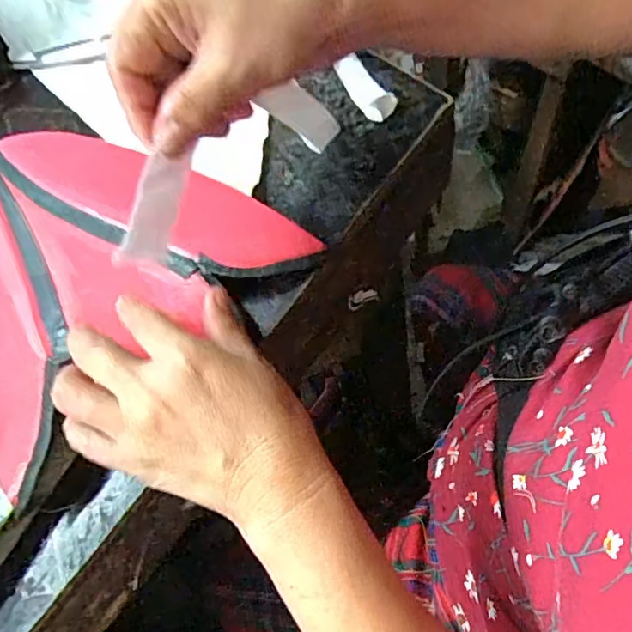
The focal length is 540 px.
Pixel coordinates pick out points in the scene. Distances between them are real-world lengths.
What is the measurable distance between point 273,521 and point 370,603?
58mm

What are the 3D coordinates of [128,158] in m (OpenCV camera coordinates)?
(-0.112, -0.091, 0.408)

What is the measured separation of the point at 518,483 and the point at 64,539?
0.265m

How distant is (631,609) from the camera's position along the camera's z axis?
166mm

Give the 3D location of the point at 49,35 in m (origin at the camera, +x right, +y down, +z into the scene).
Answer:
(-0.192, -0.201, 0.524)

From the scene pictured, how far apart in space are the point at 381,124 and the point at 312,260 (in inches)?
4.47

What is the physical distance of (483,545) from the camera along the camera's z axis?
312mm

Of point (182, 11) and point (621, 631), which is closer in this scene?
point (621, 631)

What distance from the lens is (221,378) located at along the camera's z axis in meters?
0.262

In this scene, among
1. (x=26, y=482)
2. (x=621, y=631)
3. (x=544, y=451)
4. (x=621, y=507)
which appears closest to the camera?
(x=621, y=631)

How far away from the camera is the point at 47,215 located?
1.311ft

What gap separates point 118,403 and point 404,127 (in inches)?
10.51

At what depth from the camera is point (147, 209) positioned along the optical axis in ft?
1.031

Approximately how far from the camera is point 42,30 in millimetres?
526

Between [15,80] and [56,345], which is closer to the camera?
[56,345]

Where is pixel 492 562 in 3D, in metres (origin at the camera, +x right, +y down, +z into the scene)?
(0.111, 0.156, 0.303)

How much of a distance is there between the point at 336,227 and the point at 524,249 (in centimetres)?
88.1

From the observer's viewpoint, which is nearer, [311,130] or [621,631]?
[621,631]

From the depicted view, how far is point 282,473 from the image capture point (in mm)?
246

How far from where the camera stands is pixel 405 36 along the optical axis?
317 millimetres

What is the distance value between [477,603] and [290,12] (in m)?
0.343

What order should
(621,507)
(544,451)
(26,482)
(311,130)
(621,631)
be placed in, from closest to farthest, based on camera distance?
(621,631) → (621,507) → (544,451) → (26,482) → (311,130)

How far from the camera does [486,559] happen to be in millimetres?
308
